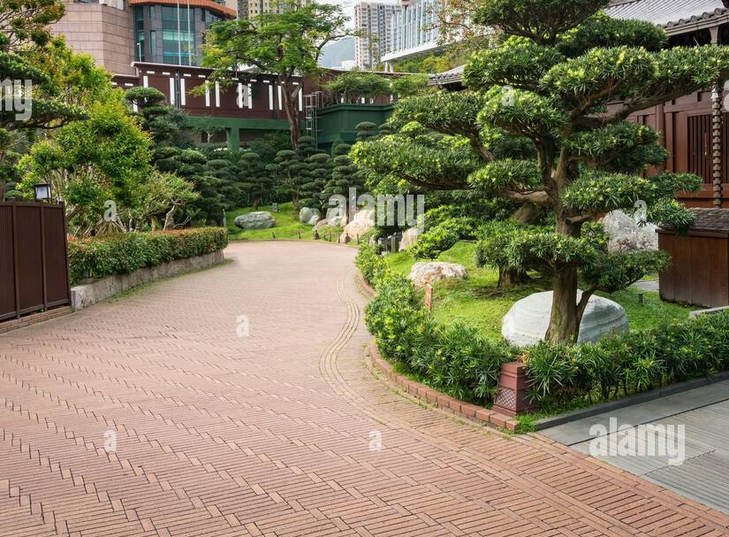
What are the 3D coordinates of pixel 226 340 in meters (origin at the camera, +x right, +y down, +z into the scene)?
(-2.09, 1.08, 11.14)

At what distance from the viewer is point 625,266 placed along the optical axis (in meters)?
7.70

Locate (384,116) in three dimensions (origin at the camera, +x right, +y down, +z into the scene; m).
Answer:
(1.26, -9.35, 44.61)

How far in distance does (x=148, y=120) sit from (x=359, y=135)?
43.3 feet

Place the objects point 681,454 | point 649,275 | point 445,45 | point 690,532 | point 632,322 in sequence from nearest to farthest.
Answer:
point 690,532, point 681,454, point 632,322, point 649,275, point 445,45

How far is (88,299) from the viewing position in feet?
50.5

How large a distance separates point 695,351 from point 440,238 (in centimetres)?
395

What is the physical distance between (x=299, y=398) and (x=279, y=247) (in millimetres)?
22944

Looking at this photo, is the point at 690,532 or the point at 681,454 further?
the point at 681,454

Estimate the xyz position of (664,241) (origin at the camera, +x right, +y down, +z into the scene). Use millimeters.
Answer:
(4707, -418, 11331)

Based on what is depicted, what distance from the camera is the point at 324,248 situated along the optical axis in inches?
1152

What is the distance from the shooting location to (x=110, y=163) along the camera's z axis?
1771 cm

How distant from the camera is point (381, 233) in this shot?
2238 centimetres

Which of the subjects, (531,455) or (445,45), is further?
(445,45)

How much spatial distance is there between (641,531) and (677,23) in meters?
13.5

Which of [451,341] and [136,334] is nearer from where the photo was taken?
[451,341]

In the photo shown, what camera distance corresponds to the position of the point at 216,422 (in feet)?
22.6

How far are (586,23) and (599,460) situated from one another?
15.7 ft

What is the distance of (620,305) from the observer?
10.7 metres

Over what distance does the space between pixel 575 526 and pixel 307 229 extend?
3217 centimetres

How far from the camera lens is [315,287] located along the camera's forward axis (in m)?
17.4

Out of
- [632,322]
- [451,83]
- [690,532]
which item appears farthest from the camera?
[451,83]

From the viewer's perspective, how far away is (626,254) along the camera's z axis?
790 centimetres
